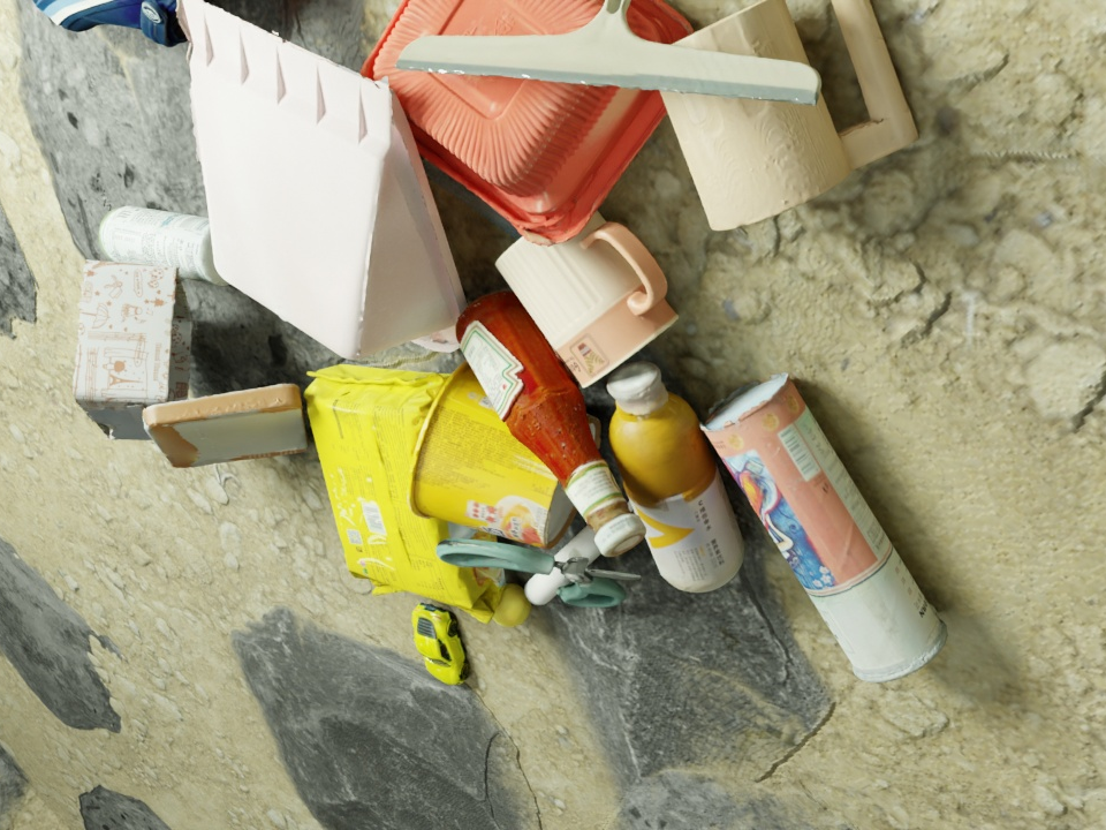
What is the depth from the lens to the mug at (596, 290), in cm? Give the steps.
Edge pixels: (520, 239), (613, 370)
Actual size across the view ≈ 10.8 cm
Apparent size = √((613 − 520)² + (370 − 239)²) = 161 px
Focal length ≈ 1060 px
Distance = focal length × actual size ÷ apparent size = 1060 × 10.8 ÷ 161 = 71.1 cm
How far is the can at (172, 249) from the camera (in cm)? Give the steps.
Edge pixels: (100, 223), (227, 284)
Actual size across the view ≈ 12.9 cm
Apparent size = √((227 − 100)² + (284 − 223)²) = 141 px
Distance = focal length × actual size ÷ apparent size = 1060 × 12.9 ÷ 141 = 97.0 cm
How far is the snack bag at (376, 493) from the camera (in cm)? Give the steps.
Edge pixels: (313, 373), (490, 620)
Actual size across the view ≈ 27.4 cm
Apparent size = √((490 − 313)² + (620 − 373)²) = 304 px
Distance = focal length × actual size ÷ apparent size = 1060 × 27.4 ÷ 304 = 95.5 cm
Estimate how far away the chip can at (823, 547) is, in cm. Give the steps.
Edge pixels: (738, 391), (913, 672)
Actual size across the view ≈ 22.6 cm
Apparent size = √((913 − 738)² + (672 − 391)²) = 331 px
Distance = focal length × actual size ÷ apparent size = 1060 × 22.6 ÷ 331 = 72.4 cm
